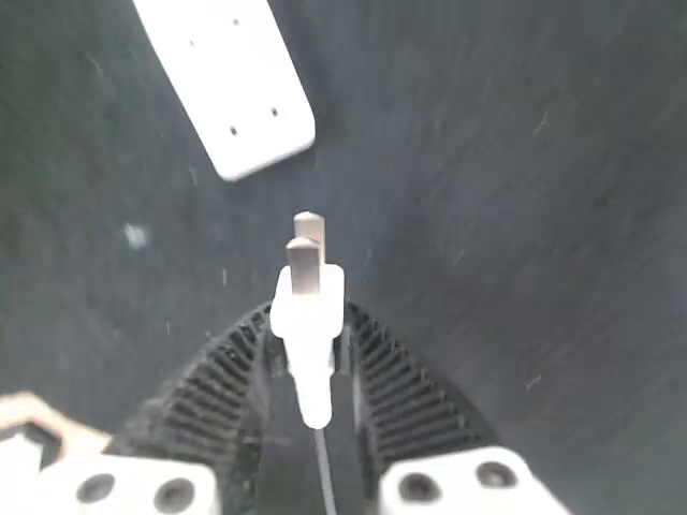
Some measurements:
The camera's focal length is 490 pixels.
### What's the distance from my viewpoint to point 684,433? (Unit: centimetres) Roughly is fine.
21

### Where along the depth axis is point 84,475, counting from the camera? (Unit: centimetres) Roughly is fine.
7

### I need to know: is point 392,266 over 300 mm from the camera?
No.

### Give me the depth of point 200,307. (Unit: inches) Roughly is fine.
6

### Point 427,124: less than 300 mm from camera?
Yes.

